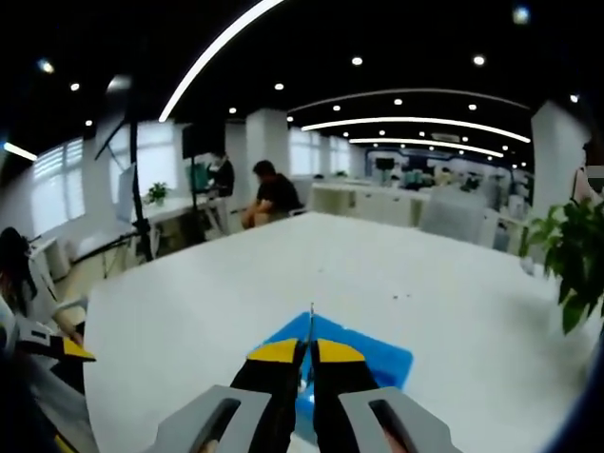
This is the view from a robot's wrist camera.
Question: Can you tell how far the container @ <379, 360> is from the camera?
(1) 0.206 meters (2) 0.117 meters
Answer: 1

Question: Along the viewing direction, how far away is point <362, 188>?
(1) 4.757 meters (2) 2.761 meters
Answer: 2

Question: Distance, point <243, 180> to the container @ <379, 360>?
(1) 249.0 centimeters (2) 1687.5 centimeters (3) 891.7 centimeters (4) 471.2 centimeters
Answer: 4

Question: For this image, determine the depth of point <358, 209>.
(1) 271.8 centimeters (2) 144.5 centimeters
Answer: 1

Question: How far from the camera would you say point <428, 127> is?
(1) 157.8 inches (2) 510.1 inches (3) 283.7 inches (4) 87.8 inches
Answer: 1

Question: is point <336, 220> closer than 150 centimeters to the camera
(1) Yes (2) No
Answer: 1

